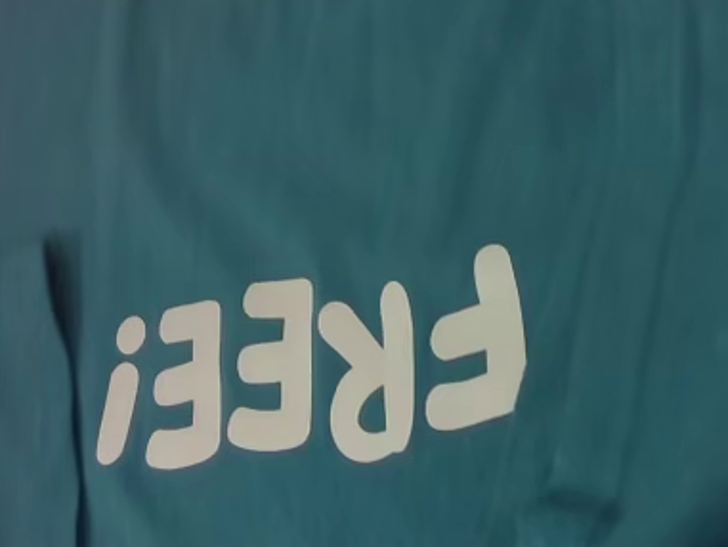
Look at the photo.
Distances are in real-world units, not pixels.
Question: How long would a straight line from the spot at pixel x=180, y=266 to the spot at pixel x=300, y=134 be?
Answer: ~2.5 inches

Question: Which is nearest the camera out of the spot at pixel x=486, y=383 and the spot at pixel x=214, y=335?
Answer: the spot at pixel x=486, y=383

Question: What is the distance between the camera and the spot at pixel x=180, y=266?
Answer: ~15.7 inches

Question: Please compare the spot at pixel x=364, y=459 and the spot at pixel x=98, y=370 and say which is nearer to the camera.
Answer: the spot at pixel x=364, y=459

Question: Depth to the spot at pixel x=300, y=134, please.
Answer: ~14.7 inches

